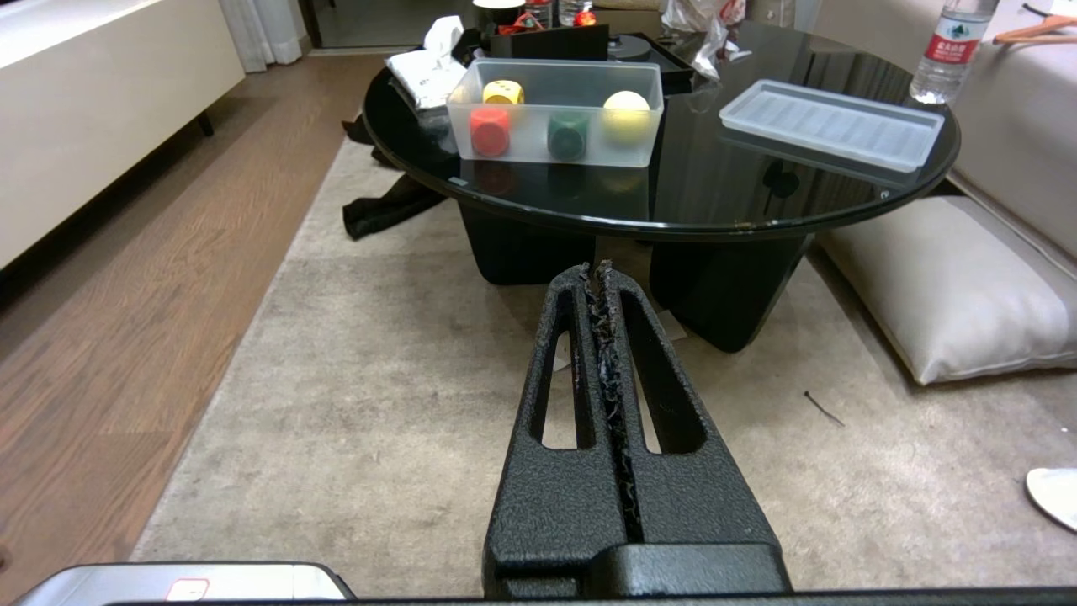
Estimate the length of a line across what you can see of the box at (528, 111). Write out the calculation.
True size: about 24.9 cm
Endpoints: (447, 108), (660, 116)
Size in pixels = sqrt((660 - 447)^2 + (116 - 108)^2) = 213 px
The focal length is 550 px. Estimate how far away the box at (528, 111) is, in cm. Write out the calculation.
Depth = focal length * true size / size in pixels = 550 * 24.9 / 213 = 64.3 cm
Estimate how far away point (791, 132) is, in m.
0.73
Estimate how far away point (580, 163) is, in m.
0.69
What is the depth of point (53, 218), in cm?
116.5
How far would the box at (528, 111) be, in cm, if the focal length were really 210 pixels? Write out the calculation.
Depth = focal length * true size / size in pixels = 210 * 24.9 / 213 = 24.5 cm
